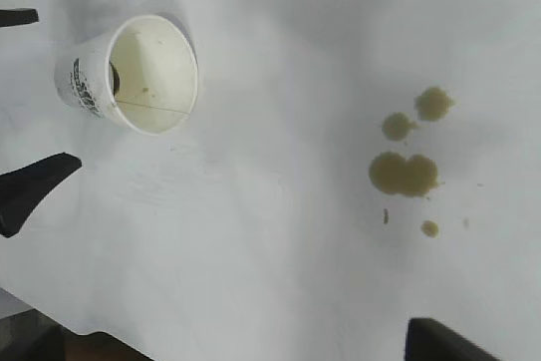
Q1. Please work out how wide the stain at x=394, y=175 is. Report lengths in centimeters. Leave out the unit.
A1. 2.2

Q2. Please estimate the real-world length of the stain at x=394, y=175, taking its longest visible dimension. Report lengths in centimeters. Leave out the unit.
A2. 4.1

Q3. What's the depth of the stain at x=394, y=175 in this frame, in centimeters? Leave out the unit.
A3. 32.2

